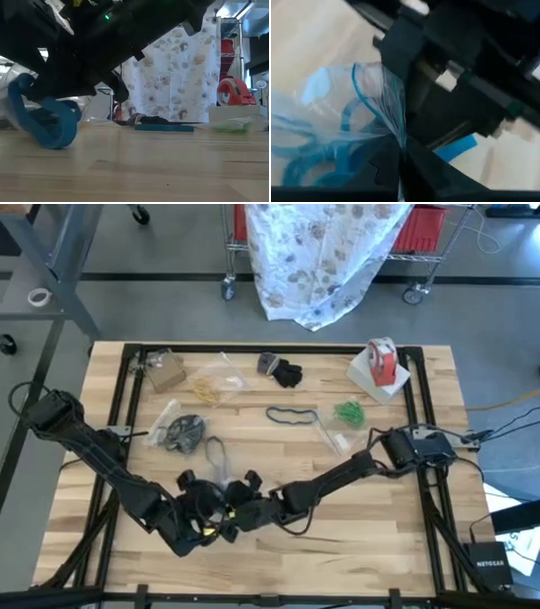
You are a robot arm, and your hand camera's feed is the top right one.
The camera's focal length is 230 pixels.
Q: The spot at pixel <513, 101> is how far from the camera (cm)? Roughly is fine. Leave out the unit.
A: 10
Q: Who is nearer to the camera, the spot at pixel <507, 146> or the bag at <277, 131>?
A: bag at <277, 131>
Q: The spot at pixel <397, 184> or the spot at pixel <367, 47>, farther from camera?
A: spot at pixel <367, 47>
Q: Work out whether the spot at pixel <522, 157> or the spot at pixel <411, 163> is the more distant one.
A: spot at pixel <522, 157>
